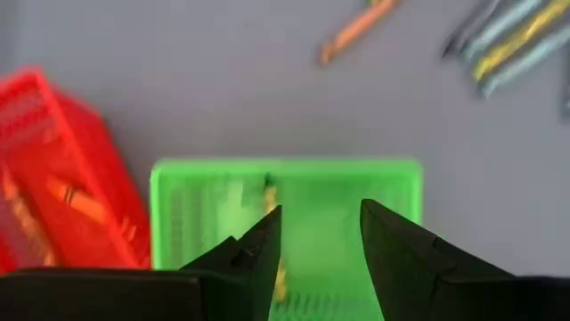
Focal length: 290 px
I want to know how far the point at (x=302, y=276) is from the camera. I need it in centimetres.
22.1 cm or so.

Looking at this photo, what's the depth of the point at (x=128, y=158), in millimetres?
I'd estimate 223 mm.

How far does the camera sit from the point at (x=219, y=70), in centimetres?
Looks like 21.9 cm.

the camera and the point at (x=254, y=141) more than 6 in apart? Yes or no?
Yes

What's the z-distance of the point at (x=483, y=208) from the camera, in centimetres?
21.7 cm or so.

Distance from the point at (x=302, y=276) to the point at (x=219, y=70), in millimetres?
Approximately 169 mm.

